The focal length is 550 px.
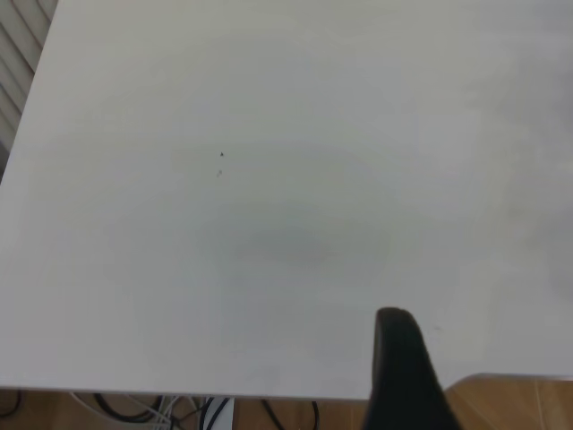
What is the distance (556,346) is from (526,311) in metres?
0.04

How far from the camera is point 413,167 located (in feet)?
1.78

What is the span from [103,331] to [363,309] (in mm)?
228

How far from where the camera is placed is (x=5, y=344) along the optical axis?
0.48 metres

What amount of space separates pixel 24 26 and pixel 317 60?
0.36 metres

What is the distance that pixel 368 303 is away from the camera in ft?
1.59

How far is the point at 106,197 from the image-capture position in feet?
1.77

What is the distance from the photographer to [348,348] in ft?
1.54

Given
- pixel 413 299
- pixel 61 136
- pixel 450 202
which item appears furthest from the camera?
pixel 61 136

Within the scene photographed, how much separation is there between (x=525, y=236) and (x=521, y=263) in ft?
0.09

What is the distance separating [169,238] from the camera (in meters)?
0.52

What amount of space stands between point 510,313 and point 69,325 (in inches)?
15.14

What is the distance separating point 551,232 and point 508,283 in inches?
2.68

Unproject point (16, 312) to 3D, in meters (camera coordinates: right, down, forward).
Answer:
(-0.245, 0.081, 0.492)

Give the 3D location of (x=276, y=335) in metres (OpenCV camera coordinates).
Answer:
(-0.014, 0.099, 0.476)

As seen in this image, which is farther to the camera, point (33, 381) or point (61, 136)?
point (61, 136)

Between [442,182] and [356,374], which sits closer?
[356,374]

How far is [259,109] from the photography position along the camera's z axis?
57.9 cm

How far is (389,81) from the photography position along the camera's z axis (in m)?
0.59

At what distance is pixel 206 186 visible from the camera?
541mm

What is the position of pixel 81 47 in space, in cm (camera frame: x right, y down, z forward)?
(-23.7, -19.5, 62.2)

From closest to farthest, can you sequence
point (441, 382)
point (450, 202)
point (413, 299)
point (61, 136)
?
1. point (441, 382)
2. point (413, 299)
3. point (450, 202)
4. point (61, 136)

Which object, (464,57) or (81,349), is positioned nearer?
(81,349)
